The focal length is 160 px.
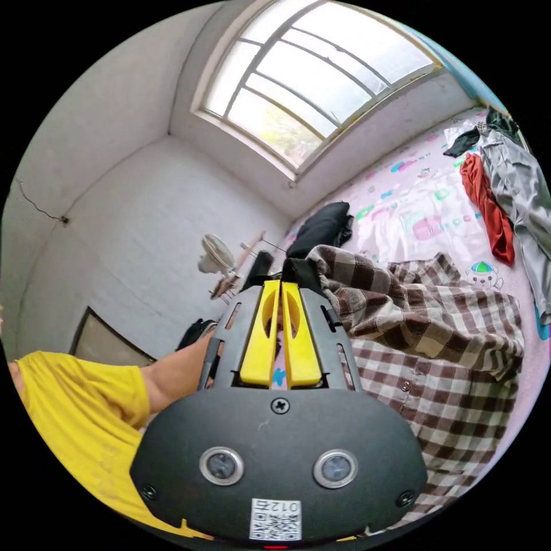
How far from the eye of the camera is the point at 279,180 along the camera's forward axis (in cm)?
187.6

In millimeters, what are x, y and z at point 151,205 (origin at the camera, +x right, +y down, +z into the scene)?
(-1435, -859, 1408)

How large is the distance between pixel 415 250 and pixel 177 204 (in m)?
2.17

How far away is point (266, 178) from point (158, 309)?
82.62 inches

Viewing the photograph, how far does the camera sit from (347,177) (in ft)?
4.81

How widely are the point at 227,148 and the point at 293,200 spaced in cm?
116.3

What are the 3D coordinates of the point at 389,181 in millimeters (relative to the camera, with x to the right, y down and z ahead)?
(785, -676, 813)

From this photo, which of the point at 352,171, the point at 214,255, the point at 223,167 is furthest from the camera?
the point at 223,167

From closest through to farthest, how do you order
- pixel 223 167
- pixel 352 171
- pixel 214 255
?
pixel 214 255, pixel 352 171, pixel 223 167

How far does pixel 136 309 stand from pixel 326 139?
2.77m

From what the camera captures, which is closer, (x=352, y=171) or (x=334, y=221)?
(x=334, y=221)

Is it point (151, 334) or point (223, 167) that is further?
point (223, 167)

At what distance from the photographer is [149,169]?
52.74 inches

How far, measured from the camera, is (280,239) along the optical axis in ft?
7.52

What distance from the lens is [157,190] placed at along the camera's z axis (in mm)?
1429

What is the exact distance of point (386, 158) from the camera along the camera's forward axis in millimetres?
1031

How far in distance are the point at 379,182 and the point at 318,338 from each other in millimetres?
1374

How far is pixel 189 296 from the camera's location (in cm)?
163.8

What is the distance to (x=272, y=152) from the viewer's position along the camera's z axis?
1.67 metres

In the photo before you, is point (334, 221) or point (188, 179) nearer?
point (334, 221)

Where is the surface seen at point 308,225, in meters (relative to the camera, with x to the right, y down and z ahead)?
(0.231, -0.379, 1.072)

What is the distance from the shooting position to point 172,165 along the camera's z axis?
149.9cm

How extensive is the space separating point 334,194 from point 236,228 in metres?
1.26
